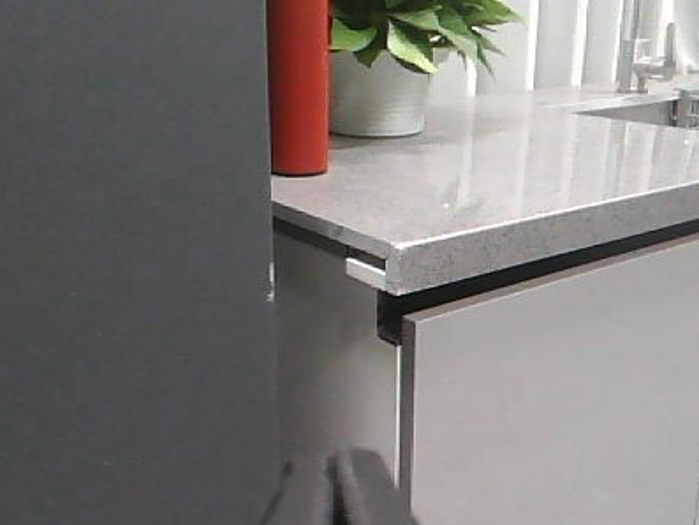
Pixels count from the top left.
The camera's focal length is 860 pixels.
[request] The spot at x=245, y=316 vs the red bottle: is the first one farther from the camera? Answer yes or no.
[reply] No
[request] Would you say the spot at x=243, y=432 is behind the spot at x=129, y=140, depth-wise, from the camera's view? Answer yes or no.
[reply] Yes
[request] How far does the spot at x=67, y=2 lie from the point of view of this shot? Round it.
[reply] 0.40 m
